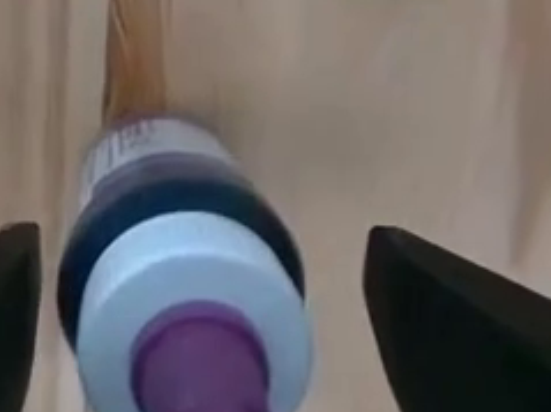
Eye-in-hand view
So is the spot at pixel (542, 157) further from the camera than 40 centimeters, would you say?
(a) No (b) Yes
a
